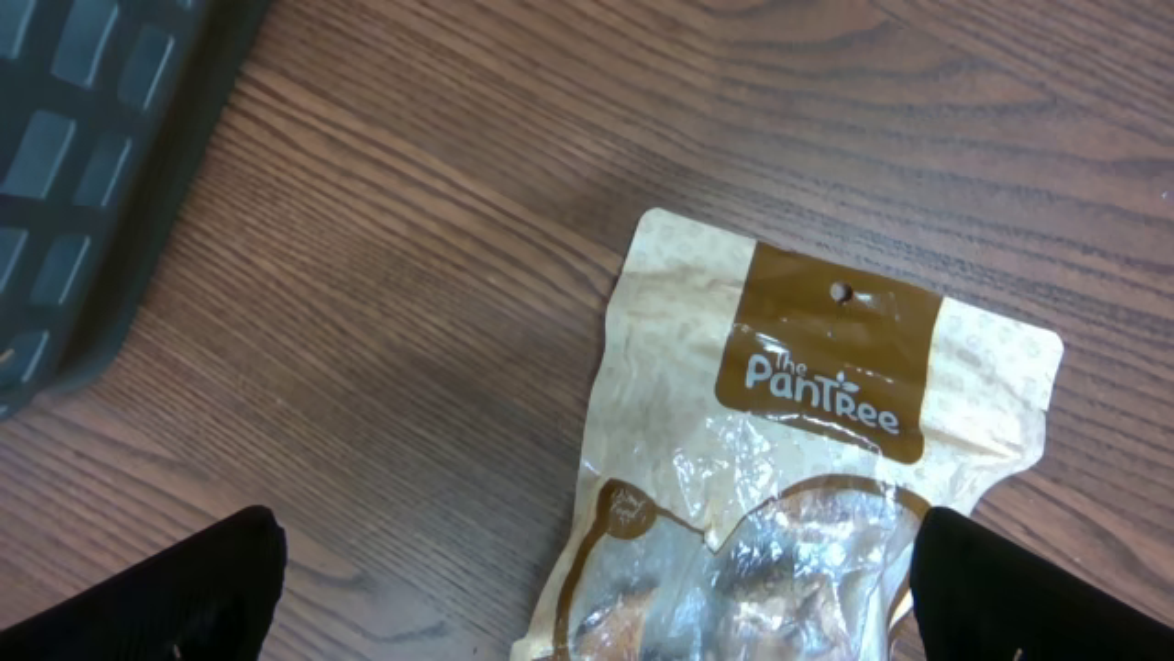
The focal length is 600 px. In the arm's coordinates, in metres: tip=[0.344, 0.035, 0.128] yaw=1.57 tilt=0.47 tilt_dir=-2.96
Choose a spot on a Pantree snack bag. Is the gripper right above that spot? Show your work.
Pantree snack bag: at (820, 401)
Where the gripper would land: (617, 425)
Offset right in the image: about 0.068 m
Offset up in the image: about 0.011 m
Image right, in the arm's axes = (cos(yaw), sin(yaw)) = (cos(1.57), sin(1.57)) = (0.001, 1.000)
Image up, in the arm's axes = (-sin(yaw), cos(yaw)) = (-1.000, 0.001)
Move = offset right * image right + offset up * image up = 0.068 * (0.001, 1.000) + 0.011 * (-1.000, 0.001) = (-0.011, 0.068) m
Goal = tip + move = (0.344, 0.035) + (-0.011, 0.068) = (0.333, 0.103) m
Distance to move = sqrt((-0.011)^2 + 0.068^2) = 0.069 m
Lined up (within 0.02 m)? 0.069 >= 0.02, so no
